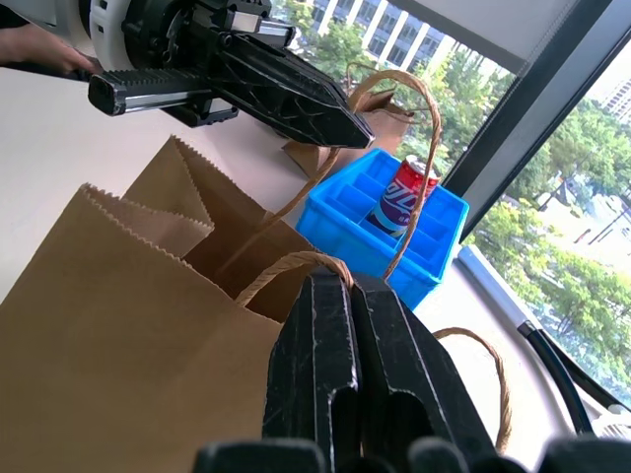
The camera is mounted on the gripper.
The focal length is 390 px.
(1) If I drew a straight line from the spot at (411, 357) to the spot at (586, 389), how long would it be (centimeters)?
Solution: I'd say 53.7 cm.
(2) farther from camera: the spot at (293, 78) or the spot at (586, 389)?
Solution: The spot at (586, 389) is further away.
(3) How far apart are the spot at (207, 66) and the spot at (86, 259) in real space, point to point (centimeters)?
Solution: It's about 9.2 cm.
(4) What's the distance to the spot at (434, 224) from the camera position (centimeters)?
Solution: Close to 57.9 cm.
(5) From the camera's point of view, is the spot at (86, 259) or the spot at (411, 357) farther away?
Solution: I'd go with the spot at (86, 259).
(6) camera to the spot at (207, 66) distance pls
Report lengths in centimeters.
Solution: Roughly 16.2 cm.
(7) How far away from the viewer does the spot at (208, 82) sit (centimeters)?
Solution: Depth: 16.3 cm.
